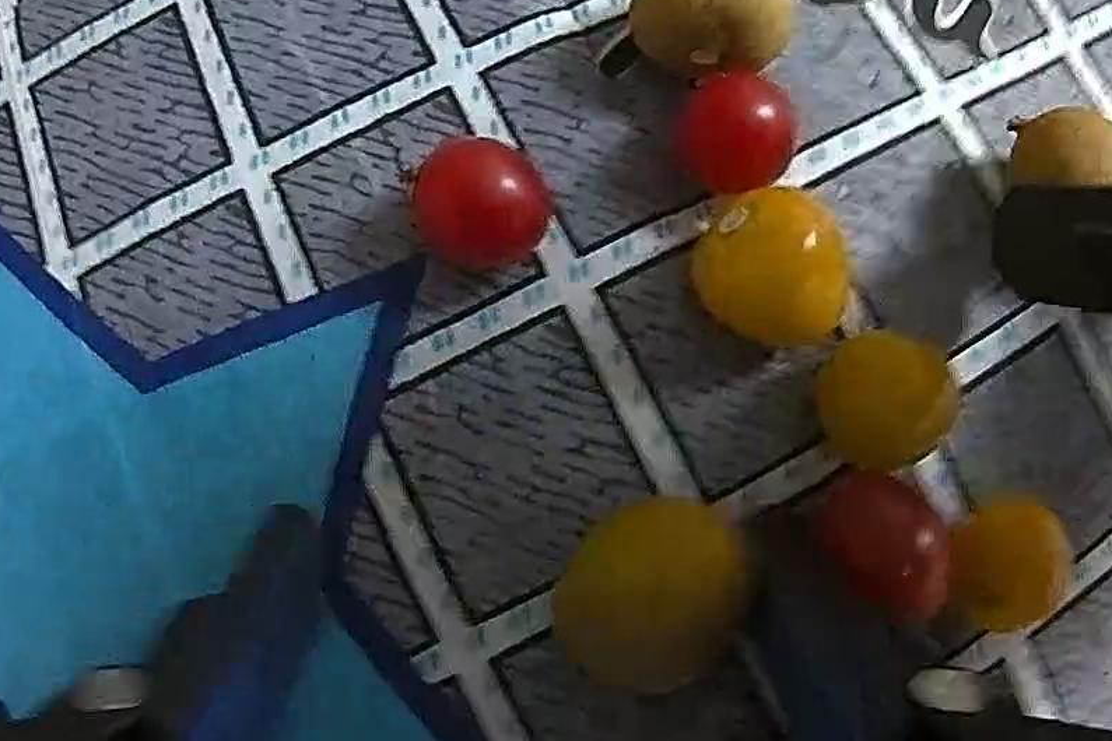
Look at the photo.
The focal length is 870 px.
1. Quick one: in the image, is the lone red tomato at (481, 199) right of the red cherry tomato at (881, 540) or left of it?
left
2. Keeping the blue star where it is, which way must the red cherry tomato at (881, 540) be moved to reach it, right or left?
left
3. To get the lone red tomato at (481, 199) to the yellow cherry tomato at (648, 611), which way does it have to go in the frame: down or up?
down
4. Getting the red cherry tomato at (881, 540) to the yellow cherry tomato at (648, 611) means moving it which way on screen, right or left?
left
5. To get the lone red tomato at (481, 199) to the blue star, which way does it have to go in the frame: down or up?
down
